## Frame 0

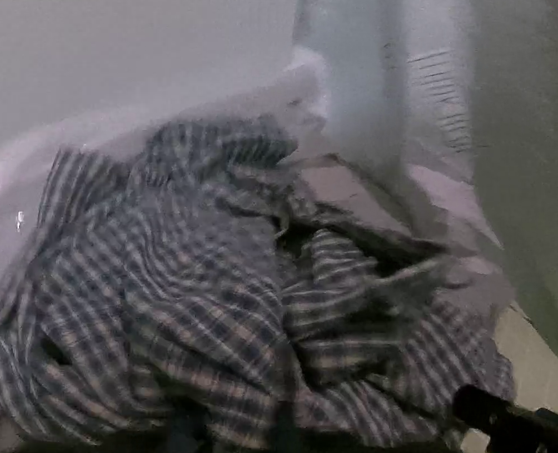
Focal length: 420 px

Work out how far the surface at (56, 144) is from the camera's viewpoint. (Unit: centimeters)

About 26.0 cm

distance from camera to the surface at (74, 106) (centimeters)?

About 26.8 cm

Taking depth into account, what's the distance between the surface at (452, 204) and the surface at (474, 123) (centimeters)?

About 8.6 cm

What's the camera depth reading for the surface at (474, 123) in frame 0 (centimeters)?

About 36.7 cm

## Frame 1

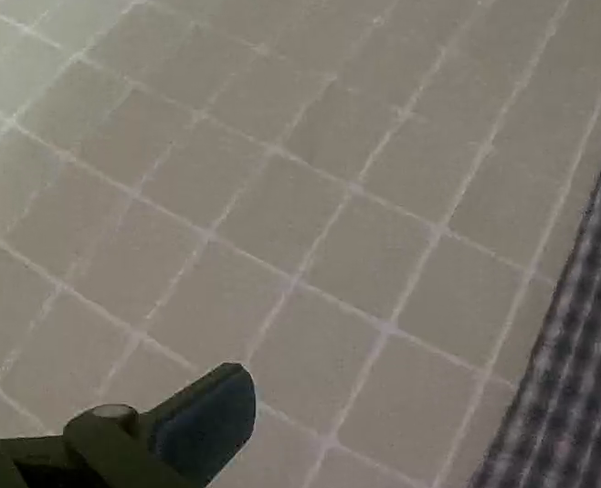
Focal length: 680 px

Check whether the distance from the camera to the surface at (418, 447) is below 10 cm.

No

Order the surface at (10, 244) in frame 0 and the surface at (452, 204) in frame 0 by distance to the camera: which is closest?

The surface at (10, 244) in frame 0

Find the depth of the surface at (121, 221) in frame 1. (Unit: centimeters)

About 26.4 cm

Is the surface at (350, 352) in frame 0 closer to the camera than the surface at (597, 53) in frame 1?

Yes

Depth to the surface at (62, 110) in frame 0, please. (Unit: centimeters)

About 26.2 cm

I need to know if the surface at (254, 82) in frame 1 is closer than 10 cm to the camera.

No

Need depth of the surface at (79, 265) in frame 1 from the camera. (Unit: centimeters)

About 25.4 cm

